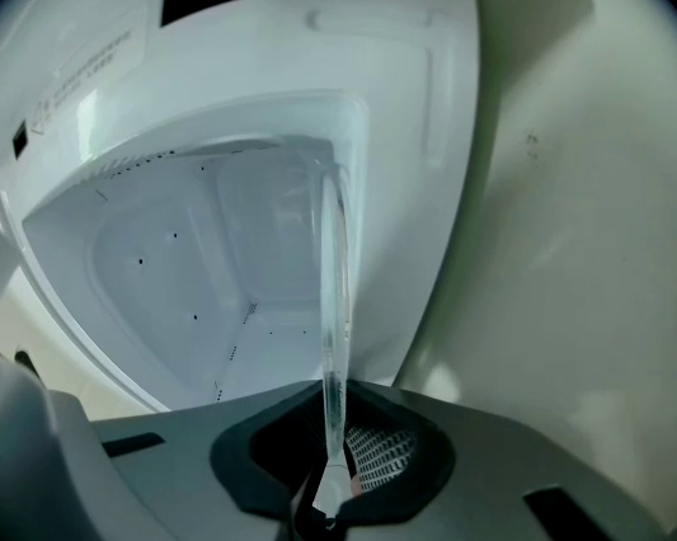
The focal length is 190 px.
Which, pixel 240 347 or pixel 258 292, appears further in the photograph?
pixel 258 292

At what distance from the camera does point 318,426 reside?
80mm

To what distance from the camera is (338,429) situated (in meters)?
0.09

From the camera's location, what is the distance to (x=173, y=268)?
0.21m

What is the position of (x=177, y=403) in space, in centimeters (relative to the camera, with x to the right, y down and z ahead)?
(-20.4, 16.0, 16.5)

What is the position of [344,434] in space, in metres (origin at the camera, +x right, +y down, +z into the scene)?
(0.003, 0.095, 0.089)

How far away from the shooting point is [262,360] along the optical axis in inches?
11.39

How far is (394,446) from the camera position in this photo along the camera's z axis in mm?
58

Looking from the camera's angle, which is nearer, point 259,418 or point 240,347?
point 259,418

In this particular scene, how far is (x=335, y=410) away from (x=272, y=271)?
308 millimetres

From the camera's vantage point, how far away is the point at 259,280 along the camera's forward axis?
0.37 metres

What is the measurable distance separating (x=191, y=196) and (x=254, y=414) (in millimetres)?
309

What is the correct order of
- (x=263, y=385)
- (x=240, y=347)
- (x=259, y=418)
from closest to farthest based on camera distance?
1. (x=259, y=418)
2. (x=263, y=385)
3. (x=240, y=347)

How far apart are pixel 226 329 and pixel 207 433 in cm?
31.8

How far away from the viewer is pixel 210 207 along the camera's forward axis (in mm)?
283

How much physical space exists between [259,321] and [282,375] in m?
0.13

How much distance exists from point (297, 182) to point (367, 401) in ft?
0.97

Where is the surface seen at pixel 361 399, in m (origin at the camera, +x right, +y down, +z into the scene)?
(0.010, 0.059, 0.077)

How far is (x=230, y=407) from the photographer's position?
60 millimetres

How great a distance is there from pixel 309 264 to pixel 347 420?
289 mm

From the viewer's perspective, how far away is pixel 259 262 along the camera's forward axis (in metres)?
0.35

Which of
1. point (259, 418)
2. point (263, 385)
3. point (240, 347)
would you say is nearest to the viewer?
point (259, 418)
